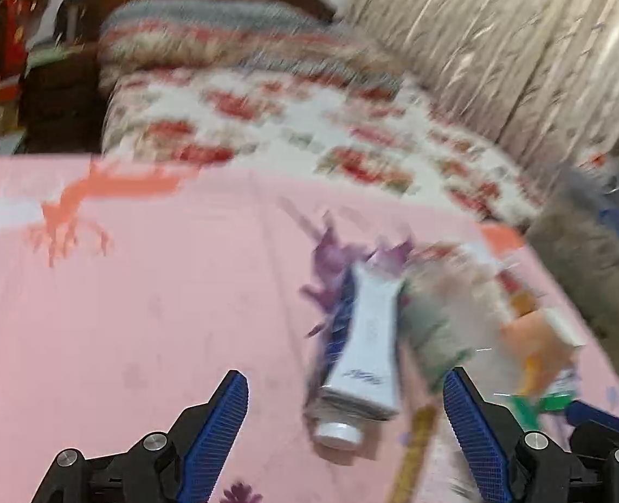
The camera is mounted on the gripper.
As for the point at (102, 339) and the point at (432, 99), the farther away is the point at (432, 99).
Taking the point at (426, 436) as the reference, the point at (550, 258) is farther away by 0.45 m.
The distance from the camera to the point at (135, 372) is 0.19 m.
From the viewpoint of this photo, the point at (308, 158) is 0.69 m away.
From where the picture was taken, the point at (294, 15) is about 1.67 m away.
